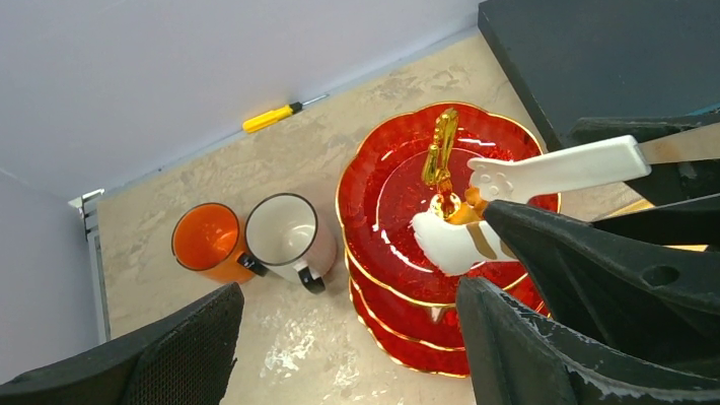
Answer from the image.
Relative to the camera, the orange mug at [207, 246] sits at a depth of 567 millimeters.
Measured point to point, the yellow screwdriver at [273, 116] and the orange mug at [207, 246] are 233 millimeters apart.
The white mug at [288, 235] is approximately 114 millimeters in width.
